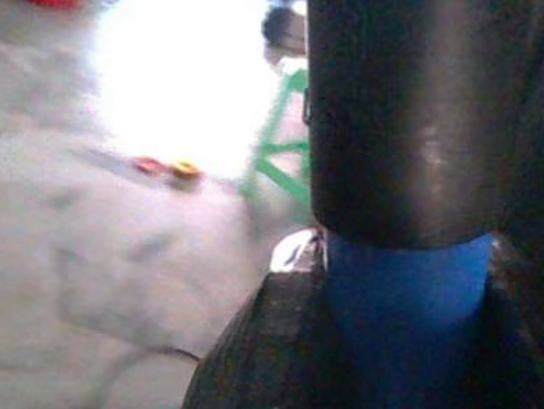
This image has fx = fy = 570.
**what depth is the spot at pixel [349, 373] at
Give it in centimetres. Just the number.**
7.2

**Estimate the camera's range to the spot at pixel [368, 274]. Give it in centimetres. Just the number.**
6.5

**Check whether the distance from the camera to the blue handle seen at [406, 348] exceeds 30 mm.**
yes

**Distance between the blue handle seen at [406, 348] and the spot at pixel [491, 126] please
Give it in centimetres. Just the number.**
2.8

